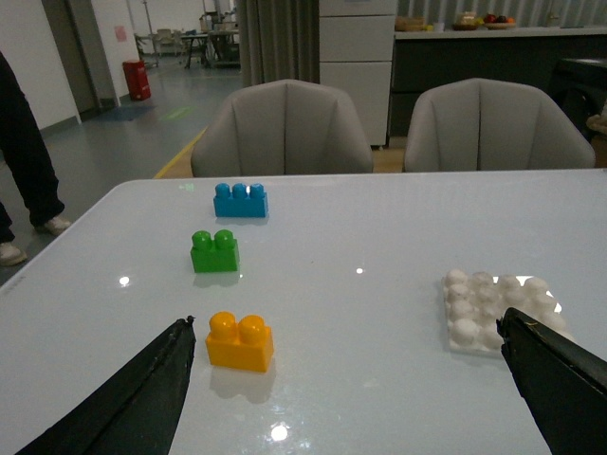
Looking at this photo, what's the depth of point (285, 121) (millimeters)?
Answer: It's 1050 millimeters away.
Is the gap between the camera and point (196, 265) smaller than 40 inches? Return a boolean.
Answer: True
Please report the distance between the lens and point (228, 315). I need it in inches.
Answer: Its depth is about 15.6 inches.
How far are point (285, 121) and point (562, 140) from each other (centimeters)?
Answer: That's roughly 71.7 centimeters.
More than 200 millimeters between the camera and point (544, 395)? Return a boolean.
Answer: False
